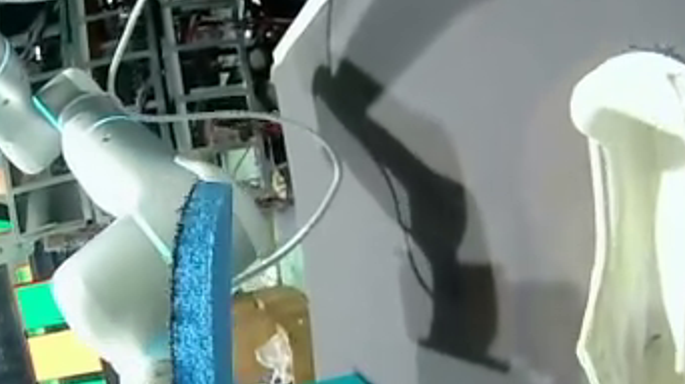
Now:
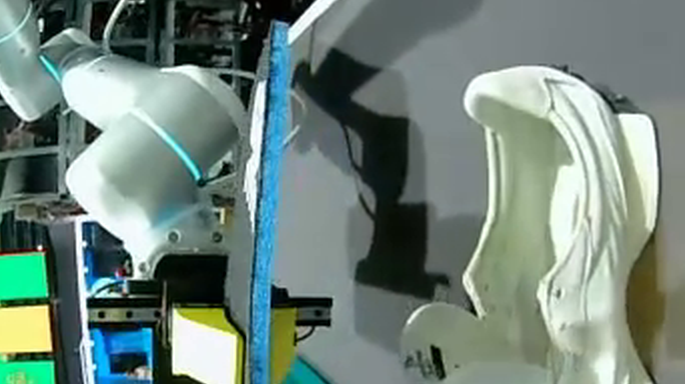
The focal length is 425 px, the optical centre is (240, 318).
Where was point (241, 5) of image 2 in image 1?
[237, 1]
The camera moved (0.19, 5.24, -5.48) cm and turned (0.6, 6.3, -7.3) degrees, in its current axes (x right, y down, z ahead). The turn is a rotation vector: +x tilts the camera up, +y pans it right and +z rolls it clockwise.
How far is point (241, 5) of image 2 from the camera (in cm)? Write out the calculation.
Same point in image 1: (237, 1)
Lens distortion: too large to triangulate
Depth by eye ~ 200.1 cm
